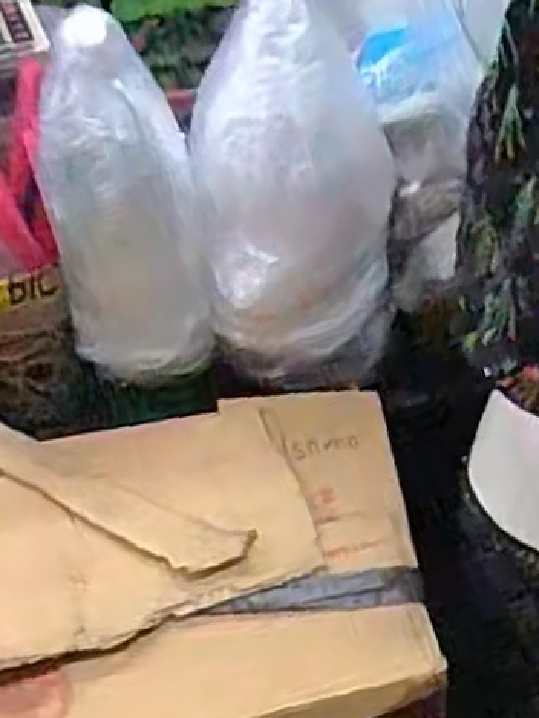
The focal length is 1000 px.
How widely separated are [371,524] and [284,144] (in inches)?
10.11

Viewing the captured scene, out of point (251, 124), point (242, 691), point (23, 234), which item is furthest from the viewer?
point (23, 234)

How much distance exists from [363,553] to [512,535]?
3.91 inches

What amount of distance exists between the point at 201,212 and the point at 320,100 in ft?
0.345

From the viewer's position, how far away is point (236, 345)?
0.760 meters

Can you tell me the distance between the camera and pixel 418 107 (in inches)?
30.42

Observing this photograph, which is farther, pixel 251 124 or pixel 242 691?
pixel 251 124

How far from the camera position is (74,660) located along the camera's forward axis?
0.606 metres

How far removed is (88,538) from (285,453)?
0.153 meters

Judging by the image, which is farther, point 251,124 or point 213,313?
point 213,313

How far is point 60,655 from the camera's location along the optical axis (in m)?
0.606

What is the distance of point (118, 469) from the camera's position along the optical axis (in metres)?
0.700

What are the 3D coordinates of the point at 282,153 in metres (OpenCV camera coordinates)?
(0.009, -0.131, 0.657)

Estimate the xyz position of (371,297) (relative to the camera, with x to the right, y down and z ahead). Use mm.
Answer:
(79, -46, 768)

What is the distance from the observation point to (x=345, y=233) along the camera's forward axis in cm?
70.3

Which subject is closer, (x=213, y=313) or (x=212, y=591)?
(x=212, y=591)

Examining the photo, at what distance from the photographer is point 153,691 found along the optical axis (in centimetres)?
59.6

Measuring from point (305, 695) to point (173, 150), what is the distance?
1.158 ft

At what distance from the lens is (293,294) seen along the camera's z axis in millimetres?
732

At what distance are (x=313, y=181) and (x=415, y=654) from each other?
12.23 inches

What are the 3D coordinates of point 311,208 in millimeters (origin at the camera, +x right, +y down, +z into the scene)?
(29, -98, 670)

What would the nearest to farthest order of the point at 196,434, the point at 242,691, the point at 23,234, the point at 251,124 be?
the point at 242,691 < the point at 251,124 < the point at 196,434 < the point at 23,234

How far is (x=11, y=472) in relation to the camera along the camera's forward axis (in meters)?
0.702
